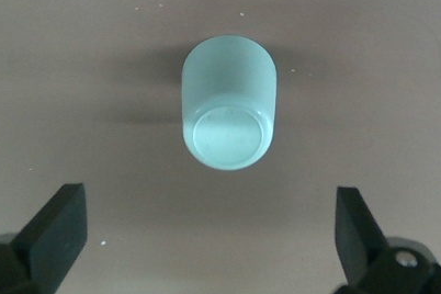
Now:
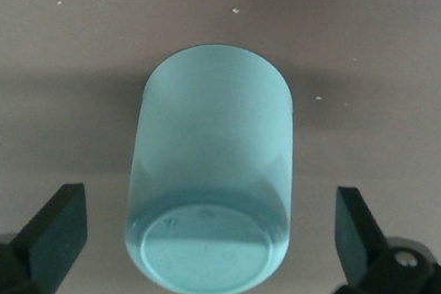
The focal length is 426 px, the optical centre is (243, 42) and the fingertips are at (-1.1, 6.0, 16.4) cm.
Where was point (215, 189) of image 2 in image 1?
[234, 98]
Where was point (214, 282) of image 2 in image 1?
[232, 158]
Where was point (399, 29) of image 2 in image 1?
[342, 27]
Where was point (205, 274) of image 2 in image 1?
[227, 153]
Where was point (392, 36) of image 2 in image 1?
[338, 31]
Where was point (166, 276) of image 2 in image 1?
[206, 154]
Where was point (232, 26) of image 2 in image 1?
[239, 24]
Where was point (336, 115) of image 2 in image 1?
[304, 81]
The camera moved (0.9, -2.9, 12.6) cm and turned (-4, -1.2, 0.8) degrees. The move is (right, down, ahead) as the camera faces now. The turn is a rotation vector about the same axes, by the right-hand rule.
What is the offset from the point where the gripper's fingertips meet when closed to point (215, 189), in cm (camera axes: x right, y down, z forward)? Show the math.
In image 1: (234, 98)
Lens distortion: small
Corrected for the turn = (234, 98) rotated by (4, 1.2, -0.8) degrees = (244, 68)
Disparity in y = 68 - 189 = -121 px
Pixels from centre = 68 - 42 = 26 px
Depth = (focal length * move down - pixels from centre * move ahead) / disparity = (426 * (-2.9) - 26 * 12.6) / (-121) = (-1235.4 - 327.6) / (-121) = -1563 / (-121) = 12.9 cm
Right of the camera = (x - centre x) * depth / focal length = (215 - 243) * 12.9 / 426 = -0.8 cm
Down from the camera = (y - centre y) * depth / focal length = (189 - 42) * 12.9 / 426 = 4.5 cm
Offset = (right, down, depth) - fingertips = (-0.8, 4.5, 12.9) - (-1.1, 6.0, 16.4) = (0.3, -1.5, -3.5) cm
Would the fingertips close on that exact spot? no
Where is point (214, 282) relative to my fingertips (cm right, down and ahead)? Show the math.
In image 1: (232, 158)
Lens distortion: small
Corrected for the turn = (232, 158) rotated by (4, 1.2, -0.8) degrees = (242, 127)
Disparity in y = 127 - 282 = -155 px
Pixels from centre = 127 - 42 = 85 px
Depth = (focal length * move down - pixels from centre * move ahead) / disparity = (426 * (-2.9) - 85 * 12.6) / (-155) = (-1235.4 - 1071) / (-155) = -2306.4 / (-155) = 14.9 cm
Right of the camera = (x - centre x) * depth / focal length = (214 - 243) * 14.9 / 426 = -1.0 cm
Down from the camera = (y - centre y) * depth / focal length = (282 - 42) * 14.9 / 426 = 8.4 cm
Offset = (right, down, depth) - fingertips = (-1.0, 8.4, 14.9) - (-1.1, 6.0, 16.4) = (0.1, 2.4, -1.5) cm
Would the fingertips close on that exact spot? no
